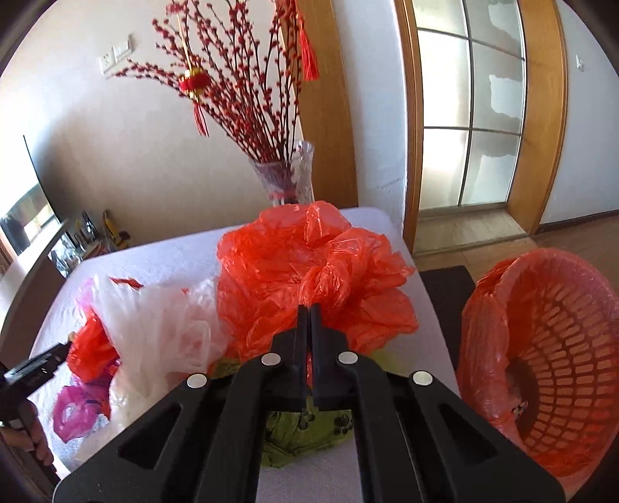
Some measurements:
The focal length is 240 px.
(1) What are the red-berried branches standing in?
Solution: A clear vase
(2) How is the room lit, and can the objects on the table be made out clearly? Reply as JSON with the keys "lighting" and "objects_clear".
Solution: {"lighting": "bright indoor light", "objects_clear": true}
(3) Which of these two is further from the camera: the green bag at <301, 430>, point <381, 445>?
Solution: The green bag at <301, 430>
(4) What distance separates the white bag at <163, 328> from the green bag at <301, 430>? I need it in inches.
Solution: About 4.5in
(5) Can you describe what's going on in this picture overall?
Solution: A black gripper reaches over a pale-covered table strewn with crumpled plastic bags in red, white, purple and green. A vase of red-berried branches with hanging red ornaments stands at the back, and a red basket lined with a plastic bag is off to the right. Behind it all are a light wall and a doorway with frosted panes, and a hand holding another black device shows at the left edge.
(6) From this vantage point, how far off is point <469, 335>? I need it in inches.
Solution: About 6.3in
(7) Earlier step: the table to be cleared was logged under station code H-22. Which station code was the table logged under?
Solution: H-22
